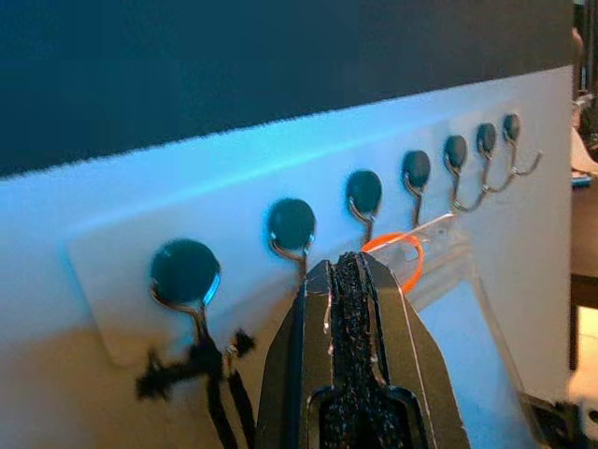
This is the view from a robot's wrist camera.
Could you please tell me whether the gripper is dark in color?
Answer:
Yes, it is dark.
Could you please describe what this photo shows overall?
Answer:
A row of metal hooks is fixed along a pale wall or panel beneath a dark upper section. Something black with tied straps hangs from the nearest hook, and a clear plastic holder with an orange loop hangs further along. A dark gripper points toward the panel from the bottom of the view.
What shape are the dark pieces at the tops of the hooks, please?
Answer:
They are round, like discs or knobs.
whats closer to the camera the point at x=398, y=206 or the end hook at x=184, y=277
Tell me briefly.
Answer:
Going with the end hook at x=184, y=277.
